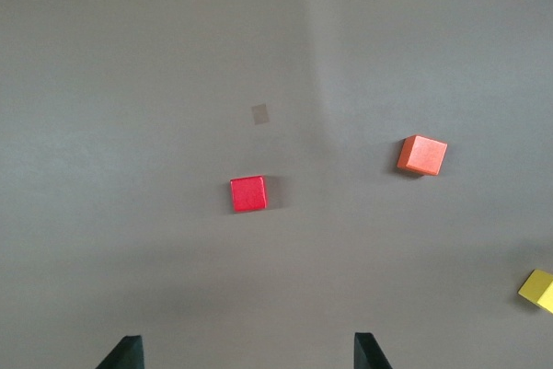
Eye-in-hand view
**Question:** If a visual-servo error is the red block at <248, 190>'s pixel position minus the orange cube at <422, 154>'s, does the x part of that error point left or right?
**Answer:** left

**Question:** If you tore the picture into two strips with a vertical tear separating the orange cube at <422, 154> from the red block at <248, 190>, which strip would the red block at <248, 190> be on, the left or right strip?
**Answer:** left

